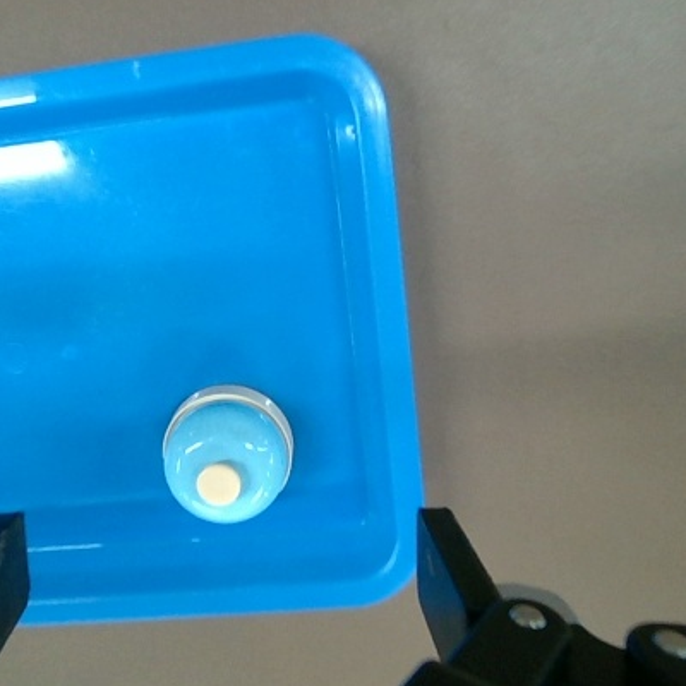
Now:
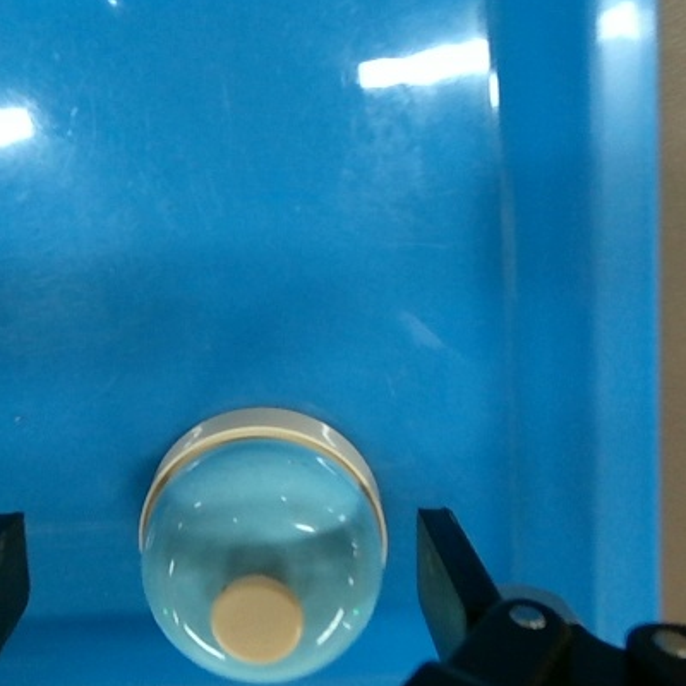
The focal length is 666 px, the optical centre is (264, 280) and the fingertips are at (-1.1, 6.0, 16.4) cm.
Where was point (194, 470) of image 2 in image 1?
[192, 417]
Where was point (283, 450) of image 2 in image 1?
[236, 406]
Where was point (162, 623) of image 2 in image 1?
[175, 494]
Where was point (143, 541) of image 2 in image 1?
[166, 455]
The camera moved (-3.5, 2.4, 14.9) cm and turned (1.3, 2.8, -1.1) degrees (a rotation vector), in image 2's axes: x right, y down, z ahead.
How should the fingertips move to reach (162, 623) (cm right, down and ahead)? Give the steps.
In image 1: (175, 494)
Lens distortion: small
Corrected for the turn = (175, 494) rotated by (-1.3, -2.8, 1.1) degrees = (136, 510)
Shift in y = 510 - 623 = -113 px
Pixels from centre = 510 - 280 = 230 px
Depth = (focal length × move down - pixels from centre × move ahead) / shift = (666 × 2.4 - 230 × 14.9) / (-113) = (1598.4 - 3427) / (-113) = -1828.6 / (-113) = 16.2 cm
Right of the camera = (x - centre x) × depth / focal length = (162 - 264) × 16.2 / 666 = -2.5 cm
Down from the camera = (y - centre y) × depth / focal length = (623 - 280) × 16.2 / 666 = 8.3 cm
From the fingertips = (right, down, depth) - fingertips = (-2.5, 8.3, 16.2) - (-1.1, 6.0, 16.4) = (-1.4, 2.3, -0.2) cm
Is that point where the fingertips would close? no
